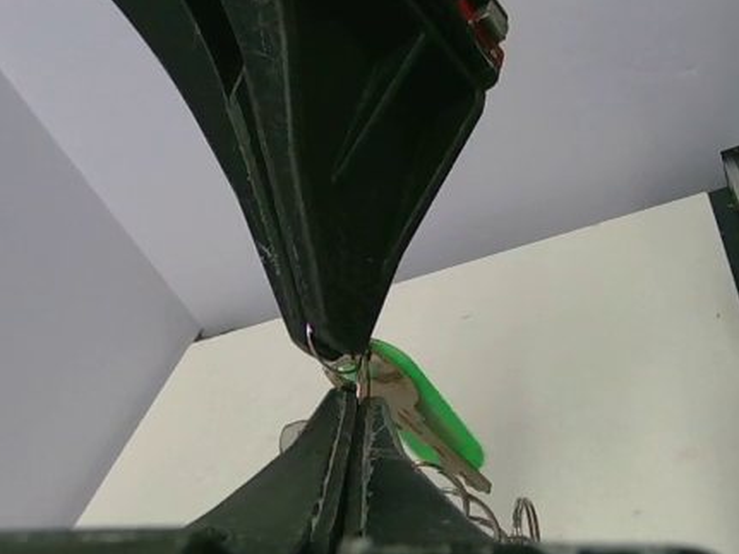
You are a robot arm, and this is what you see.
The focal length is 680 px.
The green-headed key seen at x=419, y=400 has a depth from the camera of 15.9 cm.
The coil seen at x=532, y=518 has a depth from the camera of 45.6 cm.
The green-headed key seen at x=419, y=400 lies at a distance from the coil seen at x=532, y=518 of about 34.4 cm.
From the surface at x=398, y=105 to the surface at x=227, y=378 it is 72.2 cm.
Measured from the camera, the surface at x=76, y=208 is 88.4 cm away.
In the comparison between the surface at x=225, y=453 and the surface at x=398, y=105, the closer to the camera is the surface at x=398, y=105.
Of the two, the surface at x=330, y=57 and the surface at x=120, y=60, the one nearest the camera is the surface at x=330, y=57.
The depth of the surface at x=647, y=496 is 43.2 cm.
